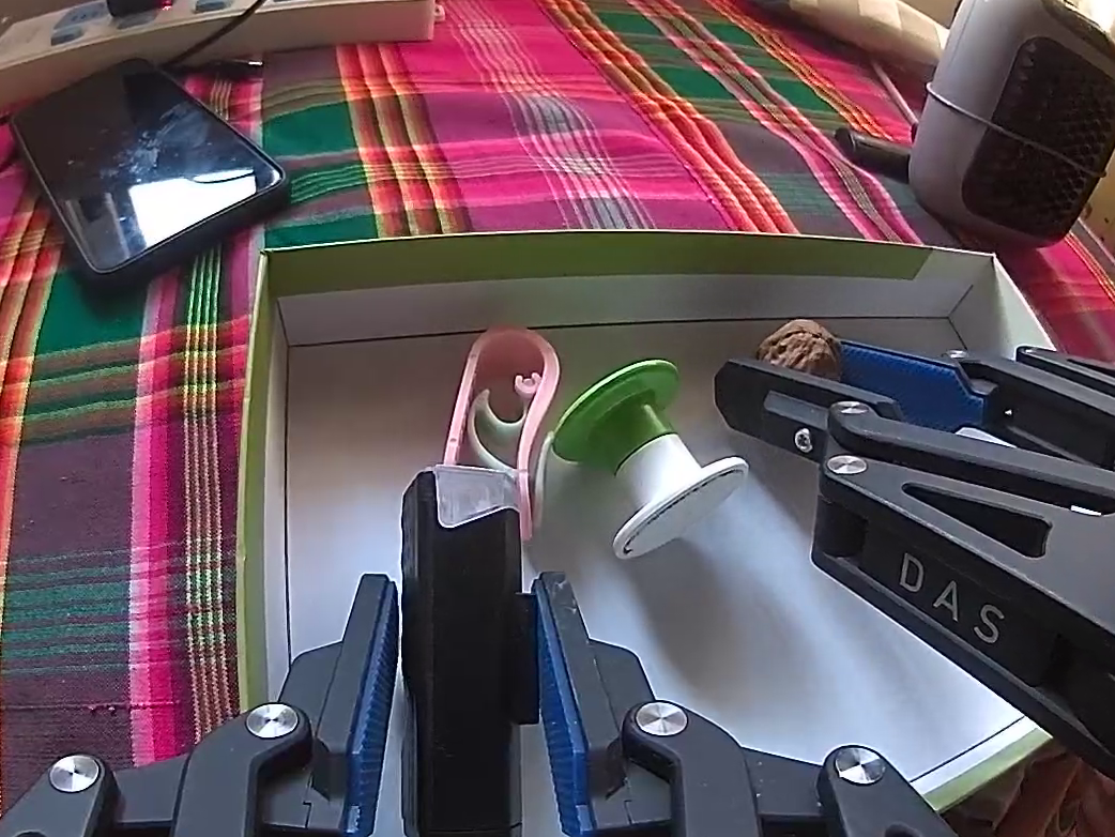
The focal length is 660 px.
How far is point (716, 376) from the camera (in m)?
0.16
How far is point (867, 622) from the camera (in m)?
0.14
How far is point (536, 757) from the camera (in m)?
0.12
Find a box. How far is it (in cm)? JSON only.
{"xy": [732, 623], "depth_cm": 13.8}
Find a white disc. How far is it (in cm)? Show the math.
Position in the image: (661, 521)
Endpoints: (616, 554), (744, 462)
Apparent size = √((744 - 616)² + (554 - 462)²) = 158 px
Actual size ≈ 3.2 cm
Depth = focal length · actual size / apparent size = 660 · 3.2 / 158 = 13.4 cm
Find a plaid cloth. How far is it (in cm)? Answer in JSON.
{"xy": [36, 604], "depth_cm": 13.1}
